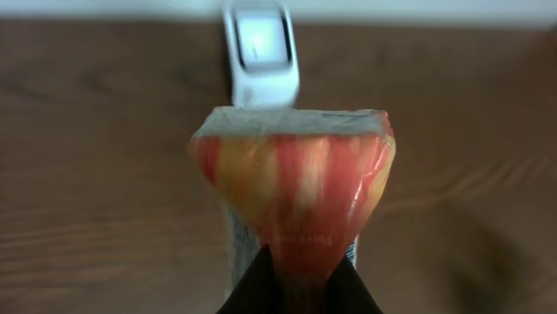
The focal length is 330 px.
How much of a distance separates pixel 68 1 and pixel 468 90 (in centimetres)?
65.4

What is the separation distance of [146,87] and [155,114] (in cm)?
4.1

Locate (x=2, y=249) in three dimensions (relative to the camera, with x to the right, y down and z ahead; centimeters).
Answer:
(-27.8, 9.3, 34.0)

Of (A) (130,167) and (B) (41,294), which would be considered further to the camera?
(A) (130,167)

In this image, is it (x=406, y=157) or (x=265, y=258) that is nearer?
(x=265, y=258)

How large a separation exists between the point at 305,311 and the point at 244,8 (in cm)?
39.6

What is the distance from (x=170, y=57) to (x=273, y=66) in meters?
0.152

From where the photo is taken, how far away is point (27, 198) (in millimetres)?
360

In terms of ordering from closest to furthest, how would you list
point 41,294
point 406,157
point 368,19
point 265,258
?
point 265,258 < point 41,294 < point 406,157 < point 368,19

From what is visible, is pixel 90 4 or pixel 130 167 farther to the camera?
pixel 90 4

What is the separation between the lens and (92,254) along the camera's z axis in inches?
14.08

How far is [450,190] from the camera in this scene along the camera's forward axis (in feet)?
1.643

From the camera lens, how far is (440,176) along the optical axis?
0.505 metres

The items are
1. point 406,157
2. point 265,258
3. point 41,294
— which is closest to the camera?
point 265,258

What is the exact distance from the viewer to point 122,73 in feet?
1.416

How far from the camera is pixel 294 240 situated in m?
0.085

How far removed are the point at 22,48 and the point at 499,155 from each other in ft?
2.410

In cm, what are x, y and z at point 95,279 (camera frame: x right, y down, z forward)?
(-19.2, 12.8, 35.1)

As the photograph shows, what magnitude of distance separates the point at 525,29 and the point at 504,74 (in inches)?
6.97

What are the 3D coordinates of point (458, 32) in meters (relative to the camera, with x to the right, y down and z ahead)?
(0.368, -0.254, 0.634)

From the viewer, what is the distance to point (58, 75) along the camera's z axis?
410 mm

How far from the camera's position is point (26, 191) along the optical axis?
0.362 metres

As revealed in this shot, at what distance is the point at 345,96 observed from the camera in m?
0.509
